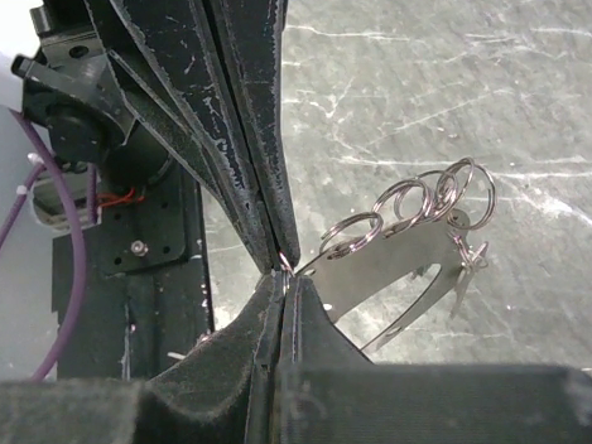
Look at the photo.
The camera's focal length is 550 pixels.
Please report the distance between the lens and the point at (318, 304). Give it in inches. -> around 4.6 in
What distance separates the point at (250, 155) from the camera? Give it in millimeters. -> around 143 mm
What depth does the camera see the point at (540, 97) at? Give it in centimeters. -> around 43.0 cm
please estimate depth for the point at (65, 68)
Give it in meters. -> around 0.338 m
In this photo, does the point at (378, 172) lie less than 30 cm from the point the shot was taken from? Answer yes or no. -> no
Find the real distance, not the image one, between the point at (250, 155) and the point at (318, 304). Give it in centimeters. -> around 4.7 cm
